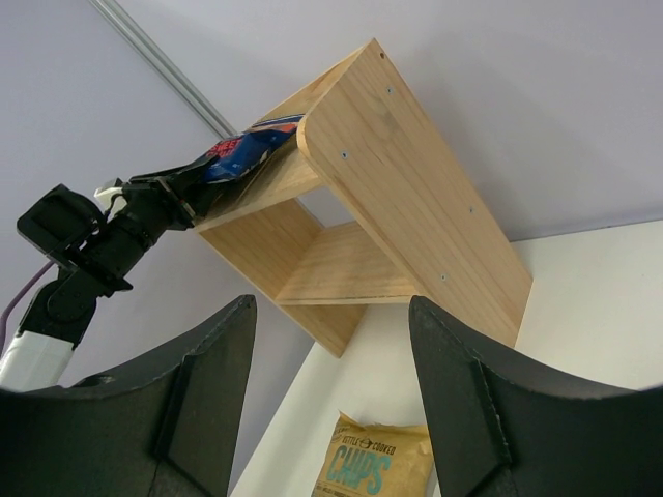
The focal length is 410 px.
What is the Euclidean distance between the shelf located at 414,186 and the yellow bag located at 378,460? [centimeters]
38.6 centimeters
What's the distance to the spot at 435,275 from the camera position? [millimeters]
527 millimeters
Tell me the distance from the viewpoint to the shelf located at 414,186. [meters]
0.517 meters
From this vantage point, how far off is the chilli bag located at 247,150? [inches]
20.8 inches
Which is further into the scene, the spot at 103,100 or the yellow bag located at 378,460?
The spot at 103,100
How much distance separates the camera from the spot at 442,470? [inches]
4.2 inches
